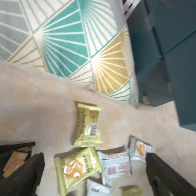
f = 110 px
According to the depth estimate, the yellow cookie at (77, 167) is 7 in from the camera.
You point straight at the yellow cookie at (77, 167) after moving 1 in left and 4 in down.
